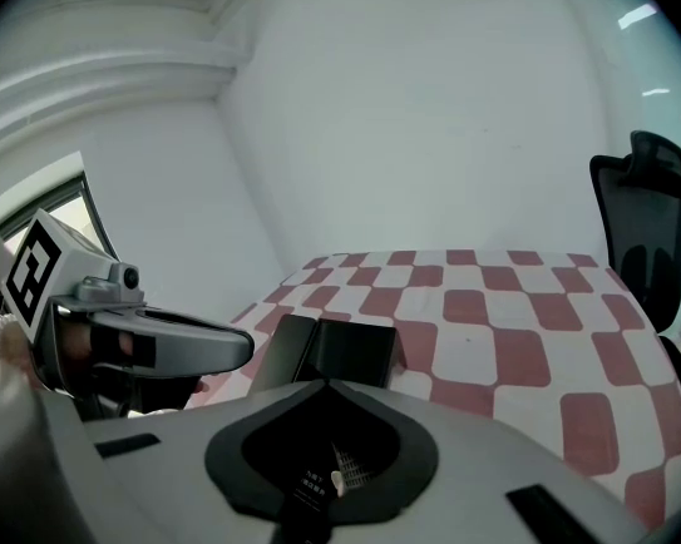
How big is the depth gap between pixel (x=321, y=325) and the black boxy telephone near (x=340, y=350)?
about 0.023m

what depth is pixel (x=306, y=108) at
about 0.880m

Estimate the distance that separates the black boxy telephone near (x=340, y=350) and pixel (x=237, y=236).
about 1.466m

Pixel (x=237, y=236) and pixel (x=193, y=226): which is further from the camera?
pixel (x=237, y=236)

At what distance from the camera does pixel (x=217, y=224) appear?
about 1.186m

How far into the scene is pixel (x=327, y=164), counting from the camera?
about 1.022m

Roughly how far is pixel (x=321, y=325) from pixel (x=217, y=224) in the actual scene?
about 1.392m

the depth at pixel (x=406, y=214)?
about 0.981m

